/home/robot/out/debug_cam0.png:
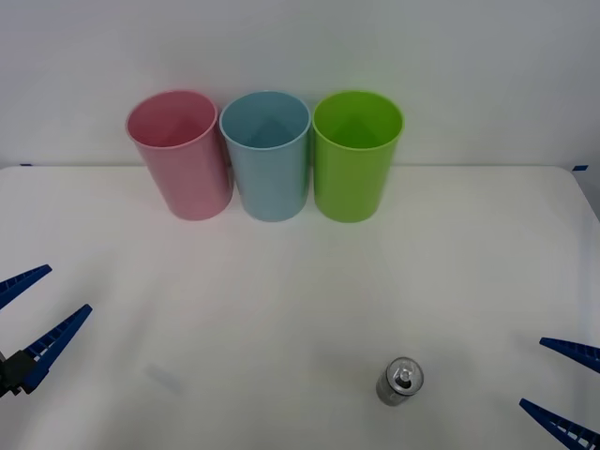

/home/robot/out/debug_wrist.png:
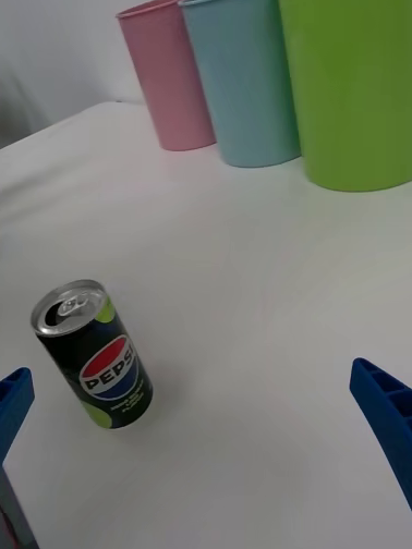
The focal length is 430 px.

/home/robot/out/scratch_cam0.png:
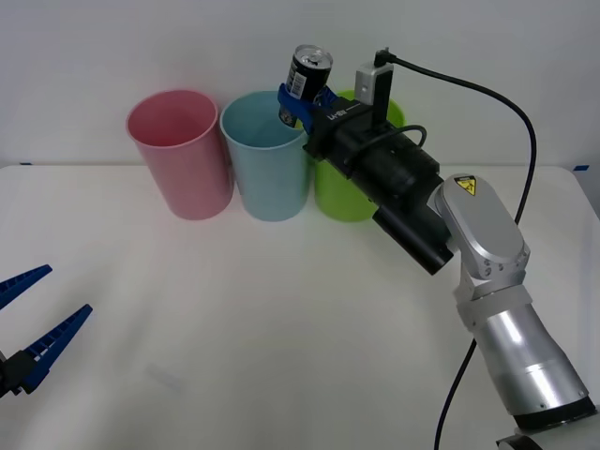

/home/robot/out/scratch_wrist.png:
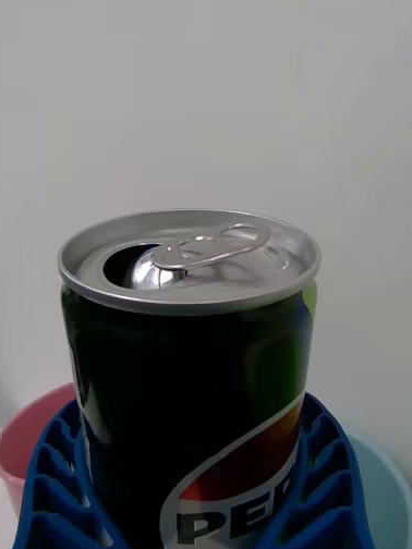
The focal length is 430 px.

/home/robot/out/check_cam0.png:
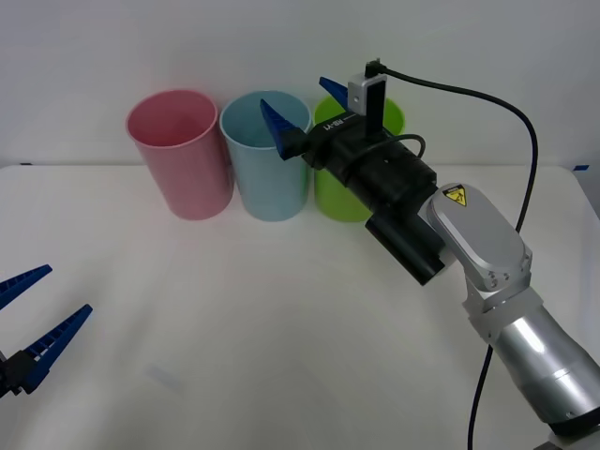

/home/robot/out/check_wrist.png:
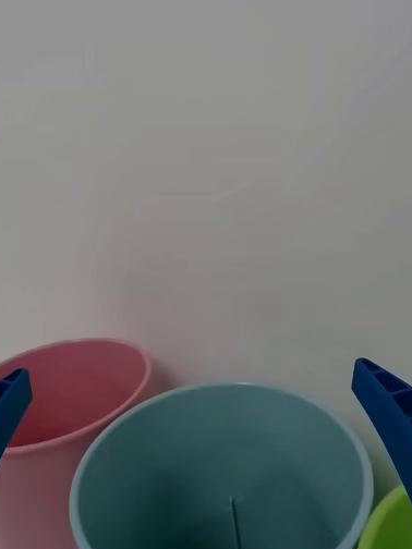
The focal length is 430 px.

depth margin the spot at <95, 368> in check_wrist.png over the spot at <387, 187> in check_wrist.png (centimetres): 19.5
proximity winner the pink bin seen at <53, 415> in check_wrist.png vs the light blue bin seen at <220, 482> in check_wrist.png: light blue bin
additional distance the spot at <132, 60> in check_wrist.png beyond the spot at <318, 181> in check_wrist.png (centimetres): 5.7
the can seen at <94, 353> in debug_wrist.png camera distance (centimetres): 27.1
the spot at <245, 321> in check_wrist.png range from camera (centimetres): 33.3
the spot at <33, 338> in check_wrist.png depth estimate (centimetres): 56.4
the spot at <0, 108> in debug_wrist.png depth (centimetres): 198.1
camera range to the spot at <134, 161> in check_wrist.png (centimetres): 35.1
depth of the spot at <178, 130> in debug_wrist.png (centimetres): 70.3
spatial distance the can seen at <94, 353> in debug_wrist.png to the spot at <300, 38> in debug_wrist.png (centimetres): 36.5
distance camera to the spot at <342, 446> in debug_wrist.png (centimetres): 26.8
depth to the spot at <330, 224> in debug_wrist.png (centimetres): 45.4
